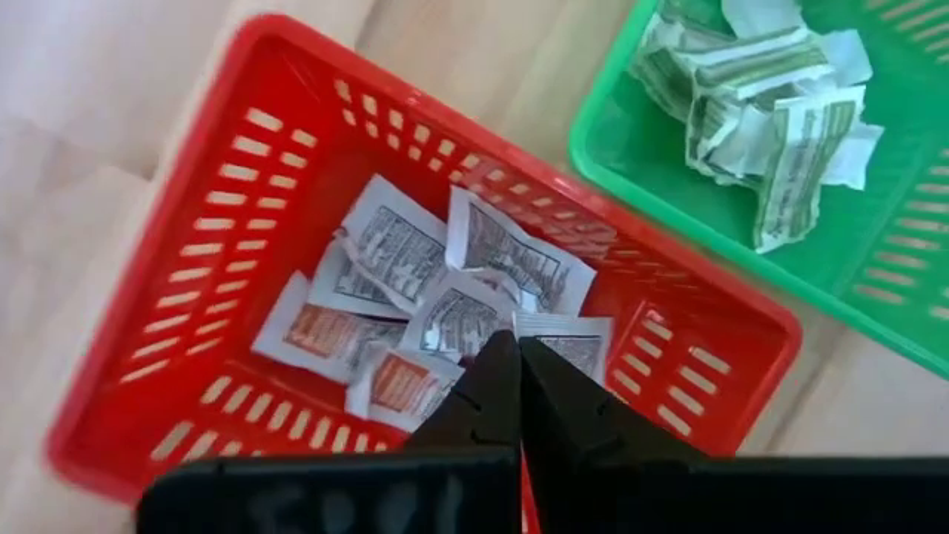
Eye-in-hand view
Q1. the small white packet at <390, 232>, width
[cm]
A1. about 3.4 cm

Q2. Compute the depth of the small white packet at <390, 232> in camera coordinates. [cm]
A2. about 14.9 cm

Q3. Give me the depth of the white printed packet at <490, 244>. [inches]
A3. about 6.1 in

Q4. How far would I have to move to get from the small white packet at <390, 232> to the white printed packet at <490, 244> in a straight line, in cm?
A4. about 3.2 cm

